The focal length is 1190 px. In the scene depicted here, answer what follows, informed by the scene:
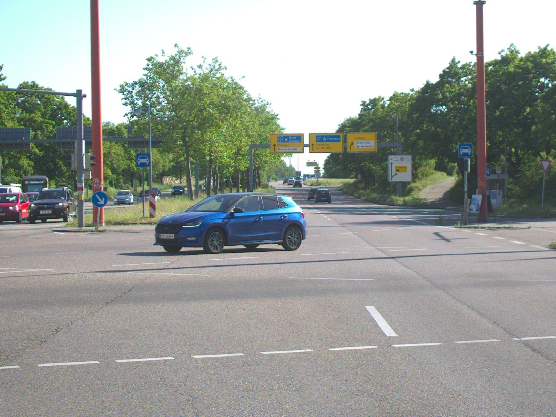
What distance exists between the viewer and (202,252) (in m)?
28.2

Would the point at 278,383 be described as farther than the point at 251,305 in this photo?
No

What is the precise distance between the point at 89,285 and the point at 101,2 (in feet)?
101

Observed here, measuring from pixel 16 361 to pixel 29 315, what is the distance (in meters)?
3.84

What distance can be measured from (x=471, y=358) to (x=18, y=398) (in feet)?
14.3

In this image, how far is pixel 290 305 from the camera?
15.7 m

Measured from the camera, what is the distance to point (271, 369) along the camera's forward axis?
10342 mm

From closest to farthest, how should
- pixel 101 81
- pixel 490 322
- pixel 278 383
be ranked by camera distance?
1. pixel 278 383
2. pixel 490 322
3. pixel 101 81

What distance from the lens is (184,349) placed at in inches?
459

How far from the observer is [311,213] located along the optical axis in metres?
29.8

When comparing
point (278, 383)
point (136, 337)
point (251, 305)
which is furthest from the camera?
point (251, 305)

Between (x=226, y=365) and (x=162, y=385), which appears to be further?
(x=226, y=365)

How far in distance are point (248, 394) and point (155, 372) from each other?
139cm

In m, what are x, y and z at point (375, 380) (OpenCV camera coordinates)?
(0.80, 1.40, 9.80)

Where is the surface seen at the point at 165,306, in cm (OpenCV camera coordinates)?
(-147, 127, 1553)

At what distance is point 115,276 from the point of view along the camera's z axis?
20.3 metres

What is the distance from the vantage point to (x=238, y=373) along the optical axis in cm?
1019

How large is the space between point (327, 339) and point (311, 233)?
57.7ft

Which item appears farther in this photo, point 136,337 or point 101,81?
point 101,81

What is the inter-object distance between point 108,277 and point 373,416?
12.5 meters

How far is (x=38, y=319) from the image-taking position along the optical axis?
45.9 ft

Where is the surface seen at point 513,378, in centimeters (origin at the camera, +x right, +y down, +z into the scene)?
(196, 141, 996)

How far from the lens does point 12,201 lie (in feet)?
187
